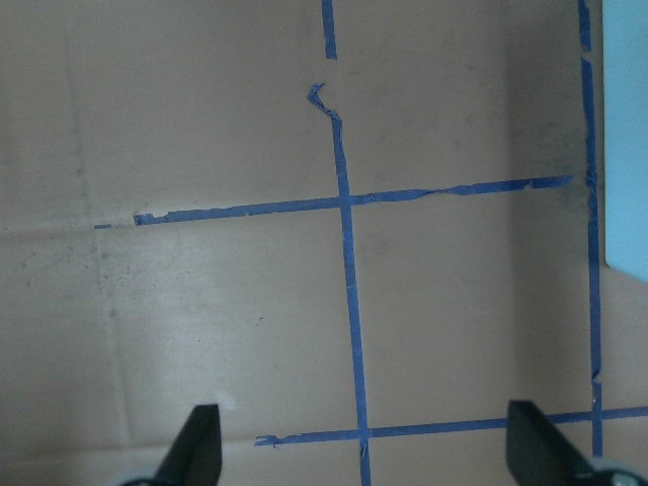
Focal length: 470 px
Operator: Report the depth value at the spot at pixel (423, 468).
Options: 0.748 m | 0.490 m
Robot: 0.490 m
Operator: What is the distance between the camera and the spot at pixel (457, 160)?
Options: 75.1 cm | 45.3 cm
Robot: 45.3 cm
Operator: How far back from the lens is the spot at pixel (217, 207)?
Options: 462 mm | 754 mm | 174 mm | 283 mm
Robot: 462 mm
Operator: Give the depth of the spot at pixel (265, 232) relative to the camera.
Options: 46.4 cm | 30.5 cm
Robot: 46.4 cm
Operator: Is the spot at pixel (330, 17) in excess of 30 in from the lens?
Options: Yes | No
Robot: No
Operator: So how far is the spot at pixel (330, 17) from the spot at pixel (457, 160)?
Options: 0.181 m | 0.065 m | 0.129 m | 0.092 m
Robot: 0.181 m
